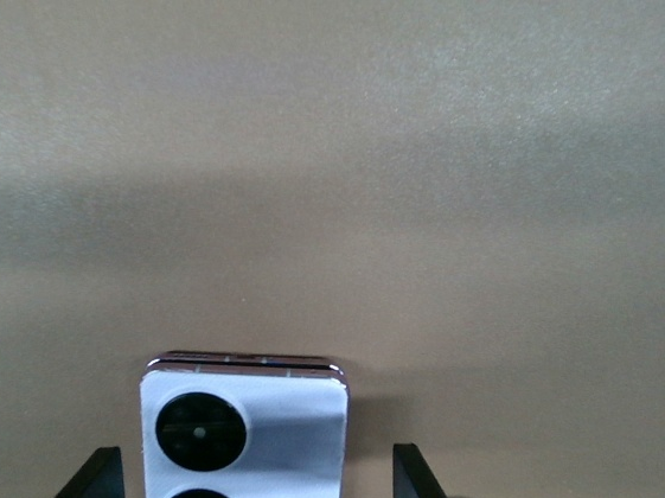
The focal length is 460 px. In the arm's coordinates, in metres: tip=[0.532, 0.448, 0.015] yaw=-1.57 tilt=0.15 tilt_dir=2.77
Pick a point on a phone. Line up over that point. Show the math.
Phone: at (248, 461)
Spot straight below the gripper: (258, 453)
Gap right in the image ≈ -0.003 m
Gap up in the image ≈ 0.000 m
Image right, in the arm's axes = (cos(yaw), sin(yaw)) = (cos(-1.57), sin(-1.57)) = (0.001, -1.000)
Image up, in the arm's axes = (-sin(yaw), cos(yaw)) = (1.000, 0.001)
Move = gap right × image right + gap up × image up = -0.003 × (0.001, -1.000) + 0.000 × (1.000, 0.001) = (0.000, 0.003) m
Target = tip + move = (0.532, 0.448) + (0.000, 0.003) = (0.532, 0.451) m
Length of the move = √(0.000² + 0.003²) = 0.003 m
Lined up before the move (within 0.02 m)? 0.003 < 0.02, so yes
